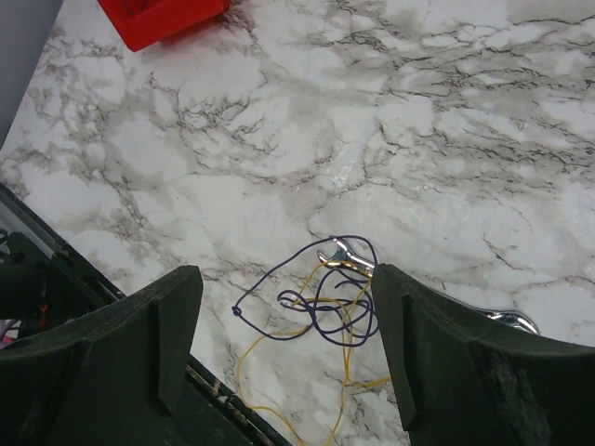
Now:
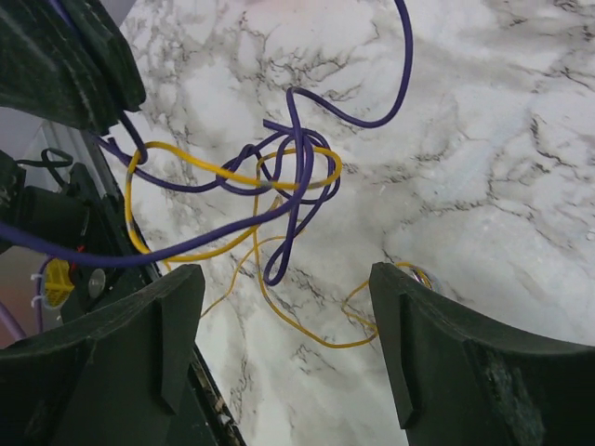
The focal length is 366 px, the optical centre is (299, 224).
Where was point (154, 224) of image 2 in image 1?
[115, 265]
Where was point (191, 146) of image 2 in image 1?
[133, 191]
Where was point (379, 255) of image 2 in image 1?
[308, 236]
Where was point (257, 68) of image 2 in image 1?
[176, 117]
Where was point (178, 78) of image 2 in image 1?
[103, 136]
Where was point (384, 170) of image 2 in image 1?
[295, 175]
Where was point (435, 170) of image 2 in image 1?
[329, 168]
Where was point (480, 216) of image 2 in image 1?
[363, 191]
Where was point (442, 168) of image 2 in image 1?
[333, 166]
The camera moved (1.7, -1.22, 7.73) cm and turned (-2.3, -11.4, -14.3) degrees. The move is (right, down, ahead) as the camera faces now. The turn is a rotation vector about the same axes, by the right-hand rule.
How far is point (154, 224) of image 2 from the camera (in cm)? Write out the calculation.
Match in image 1: (115, 265)
Lens distortion: small
Without the rotation = (115, 265) rotated by (2.3, 11.4, 14.3) degrees = (196, 213)
Parallax in x = 196 − 154 = 42 px
Pixels from centre = 196 − 299 = -103 px
Depth = (focal length × move right − pixels from centre × move ahead) / parallax = (366 × 1.7 − (-103) × 7.73) / 42 = (622.2 − (-796.19)) / 42 = 1418.39 / 42 = 33.8 cm
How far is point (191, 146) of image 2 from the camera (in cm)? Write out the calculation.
Match in image 1: (133, 191)
Lens distortion: small
Without the rotation = (133, 191) rotated by (2.3, 11.4, 14.3) degrees = (227, 150)
Parallax in x = 227 − 191 = 36 px
Pixels from centre = 227 − 299 = -72 px
Depth = (focal length × move right − pixels from centre × move ahead) / parallax = (366 × 1.7 − (-72) × 7.73) / 36 = (622.2 − (-556.56)) / 36 = 1178.76 / 36 = 32.7 cm
